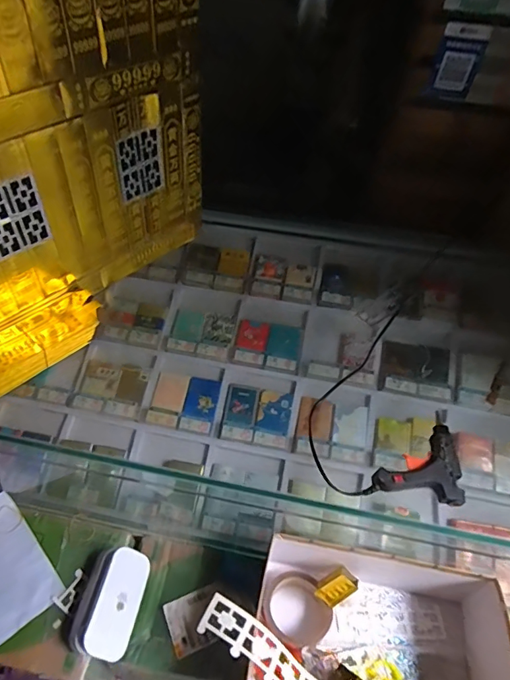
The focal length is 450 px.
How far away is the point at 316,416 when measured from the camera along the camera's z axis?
79.1 cm

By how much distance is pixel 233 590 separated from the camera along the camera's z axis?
0.666 meters

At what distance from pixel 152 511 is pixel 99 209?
0.482 meters

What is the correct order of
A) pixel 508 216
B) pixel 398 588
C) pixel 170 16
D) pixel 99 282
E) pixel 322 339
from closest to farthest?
pixel 170 16 < pixel 398 588 < pixel 99 282 < pixel 322 339 < pixel 508 216

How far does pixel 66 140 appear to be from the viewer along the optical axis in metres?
0.581

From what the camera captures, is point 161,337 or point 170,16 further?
point 161,337

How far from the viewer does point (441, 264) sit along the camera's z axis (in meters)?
0.905

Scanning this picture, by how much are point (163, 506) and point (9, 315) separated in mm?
380

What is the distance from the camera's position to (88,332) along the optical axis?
26.49 inches

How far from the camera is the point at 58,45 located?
50.6cm

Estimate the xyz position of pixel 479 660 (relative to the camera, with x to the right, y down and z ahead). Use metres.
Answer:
(0.305, 0.437, 0.619)

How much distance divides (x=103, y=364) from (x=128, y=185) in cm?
31.7

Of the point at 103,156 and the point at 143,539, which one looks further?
the point at 143,539

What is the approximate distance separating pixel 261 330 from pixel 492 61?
0.641 m

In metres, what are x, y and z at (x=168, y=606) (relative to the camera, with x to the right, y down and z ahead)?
(-0.130, 0.400, 0.651)

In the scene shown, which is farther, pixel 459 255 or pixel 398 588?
pixel 459 255

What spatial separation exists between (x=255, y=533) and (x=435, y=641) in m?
0.284

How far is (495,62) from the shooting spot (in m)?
0.886

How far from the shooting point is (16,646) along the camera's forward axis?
1.968ft

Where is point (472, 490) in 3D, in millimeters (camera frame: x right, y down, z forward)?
(341, 240, 731)

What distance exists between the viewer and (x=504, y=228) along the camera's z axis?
3.382 feet

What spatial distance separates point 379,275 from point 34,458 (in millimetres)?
715

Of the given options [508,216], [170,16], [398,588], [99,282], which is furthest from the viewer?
[508,216]
